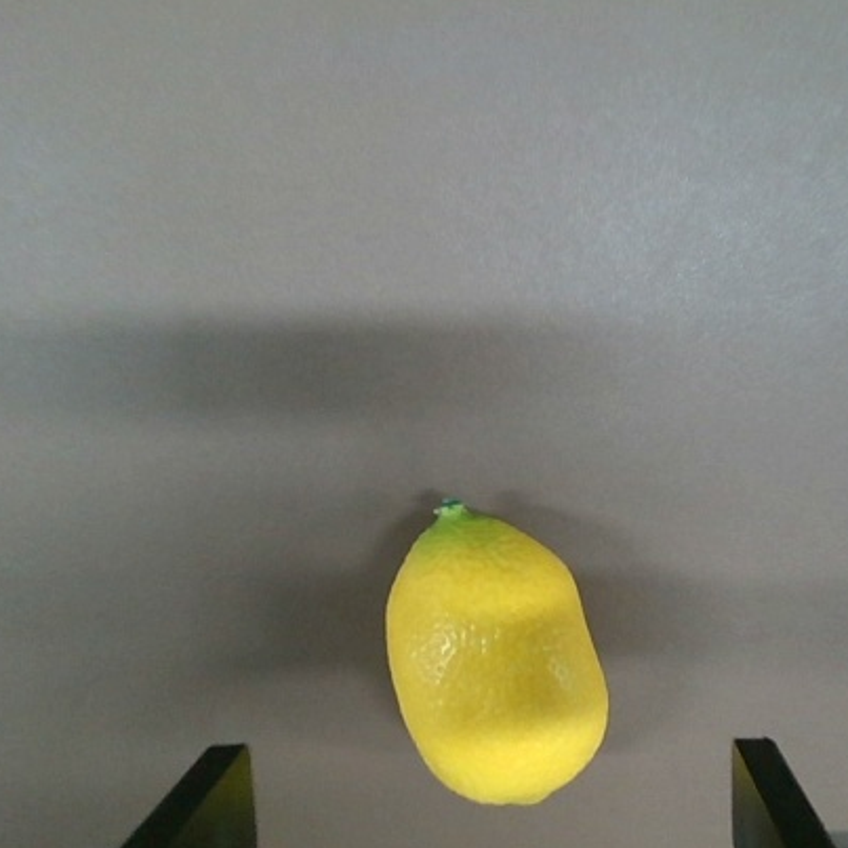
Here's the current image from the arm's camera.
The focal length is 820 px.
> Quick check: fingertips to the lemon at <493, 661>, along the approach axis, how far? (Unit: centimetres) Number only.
5.7
